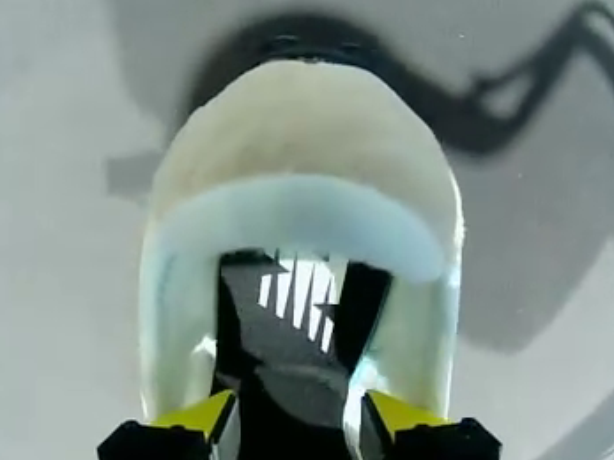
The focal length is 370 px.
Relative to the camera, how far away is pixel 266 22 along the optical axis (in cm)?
13.9

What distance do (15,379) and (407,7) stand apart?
31.4 cm

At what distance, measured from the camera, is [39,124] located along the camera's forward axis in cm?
14.3

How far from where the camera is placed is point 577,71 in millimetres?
146

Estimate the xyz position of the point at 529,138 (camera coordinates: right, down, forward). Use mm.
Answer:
(108, -46, 156)

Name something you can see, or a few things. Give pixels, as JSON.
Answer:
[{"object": "dark insole", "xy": [289, 365]}]

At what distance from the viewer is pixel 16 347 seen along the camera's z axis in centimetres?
17.6

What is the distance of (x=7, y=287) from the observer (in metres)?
0.165

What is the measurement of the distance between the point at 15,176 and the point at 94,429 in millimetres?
168

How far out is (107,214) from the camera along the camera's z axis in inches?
6.23

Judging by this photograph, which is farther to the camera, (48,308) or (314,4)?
(48,308)

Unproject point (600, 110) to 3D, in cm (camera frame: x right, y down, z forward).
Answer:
(16.0, -6.9, 15.2)

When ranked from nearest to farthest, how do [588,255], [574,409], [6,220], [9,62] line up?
[9,62] < [6,220] < [588,255] < [574,409]

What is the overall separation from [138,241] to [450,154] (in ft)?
0.483

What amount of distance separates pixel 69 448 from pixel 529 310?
0.324m

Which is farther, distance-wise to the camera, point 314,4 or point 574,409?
point 574,409

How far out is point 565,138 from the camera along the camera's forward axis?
156 millimetres

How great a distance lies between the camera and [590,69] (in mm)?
145
